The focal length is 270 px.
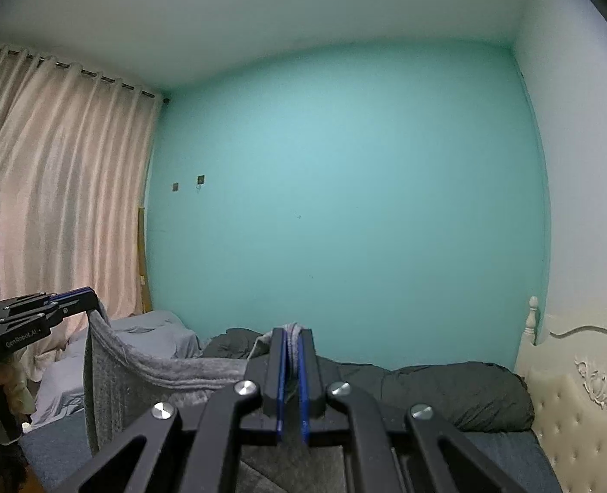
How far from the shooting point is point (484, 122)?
3.629 ft

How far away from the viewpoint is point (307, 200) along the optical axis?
1.48m

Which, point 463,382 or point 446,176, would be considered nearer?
point 463,382

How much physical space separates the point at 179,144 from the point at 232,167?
2.074ft

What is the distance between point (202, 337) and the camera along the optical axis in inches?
67.56

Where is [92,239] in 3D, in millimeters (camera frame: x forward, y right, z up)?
(1399, -1443, 81)

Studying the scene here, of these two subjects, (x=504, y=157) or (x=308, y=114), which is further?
(x=308, y=114)

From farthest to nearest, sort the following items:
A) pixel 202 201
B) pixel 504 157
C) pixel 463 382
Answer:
pixel 202 201 → pixel 504 157 → pixel 463 382

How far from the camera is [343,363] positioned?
126.4cm

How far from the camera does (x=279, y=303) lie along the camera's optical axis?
4.978 ft

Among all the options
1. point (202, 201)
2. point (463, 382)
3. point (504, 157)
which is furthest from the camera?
point (202, 201)

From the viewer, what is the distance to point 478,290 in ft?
3.71

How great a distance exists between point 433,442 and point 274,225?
152.1 cm

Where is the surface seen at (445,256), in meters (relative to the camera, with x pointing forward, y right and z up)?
(1.205, 0.720, -0.036)

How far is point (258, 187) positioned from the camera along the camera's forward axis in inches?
62.69

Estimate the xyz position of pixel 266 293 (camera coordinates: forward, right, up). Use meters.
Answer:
(1.550, -0.221, -0.279)

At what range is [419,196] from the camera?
1.26m

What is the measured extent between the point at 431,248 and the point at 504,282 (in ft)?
1.49

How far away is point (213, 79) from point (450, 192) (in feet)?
6.34

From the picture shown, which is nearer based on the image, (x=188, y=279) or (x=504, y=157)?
(x=504, y=157)

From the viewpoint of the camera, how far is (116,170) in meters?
1.57

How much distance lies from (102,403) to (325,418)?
0.17 meters

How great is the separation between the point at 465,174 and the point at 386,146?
451 millimetres
